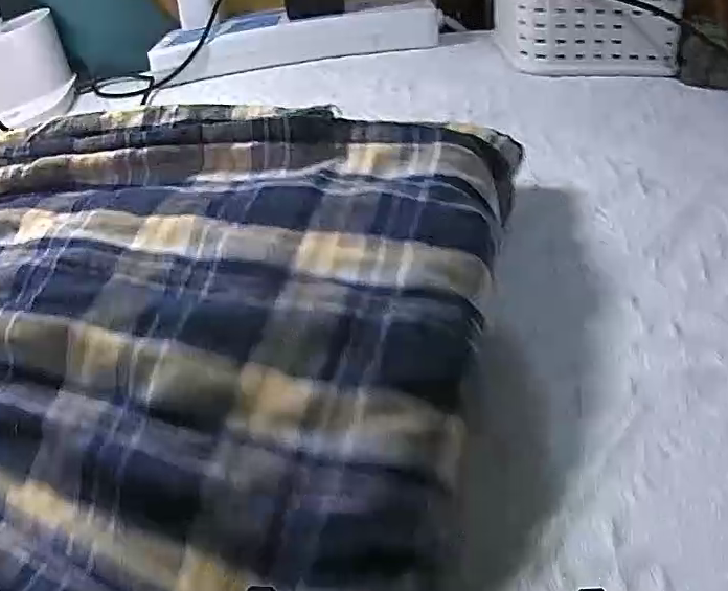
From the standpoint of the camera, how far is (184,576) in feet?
0.377

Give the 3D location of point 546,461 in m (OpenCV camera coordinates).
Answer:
(0.043, 0.038, 0.143)

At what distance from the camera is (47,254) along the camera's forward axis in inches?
6.91

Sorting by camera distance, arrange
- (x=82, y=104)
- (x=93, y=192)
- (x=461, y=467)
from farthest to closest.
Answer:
(x=82, y=104) > (x=93, y=192) > (x=461, y=467)

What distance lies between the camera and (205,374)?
14.3cm

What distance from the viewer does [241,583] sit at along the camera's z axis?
0.114 metres

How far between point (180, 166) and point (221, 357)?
0.083 m

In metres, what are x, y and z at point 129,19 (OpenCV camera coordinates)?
(-0.168, -0.206, 0.413)

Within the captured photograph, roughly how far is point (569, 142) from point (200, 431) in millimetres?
209

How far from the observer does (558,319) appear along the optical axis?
18.1cm

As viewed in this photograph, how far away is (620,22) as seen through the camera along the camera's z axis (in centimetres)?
31.7

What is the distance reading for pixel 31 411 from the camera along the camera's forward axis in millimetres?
141

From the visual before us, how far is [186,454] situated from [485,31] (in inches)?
15.17

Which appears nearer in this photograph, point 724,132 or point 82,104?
point 724,132

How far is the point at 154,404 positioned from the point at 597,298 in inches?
5.09

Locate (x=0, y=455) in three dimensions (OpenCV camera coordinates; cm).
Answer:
(-9.1, 3.4, 13.8)

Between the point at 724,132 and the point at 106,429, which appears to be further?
the point at 724,132

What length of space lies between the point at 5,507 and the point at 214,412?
56mm

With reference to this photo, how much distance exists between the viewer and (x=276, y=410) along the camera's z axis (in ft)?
0.451

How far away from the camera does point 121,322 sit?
0.154 meters

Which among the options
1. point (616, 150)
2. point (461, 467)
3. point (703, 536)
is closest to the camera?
point (703, 536)

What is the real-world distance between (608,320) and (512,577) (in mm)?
87

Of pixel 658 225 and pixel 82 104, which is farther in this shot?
pixel 82 104
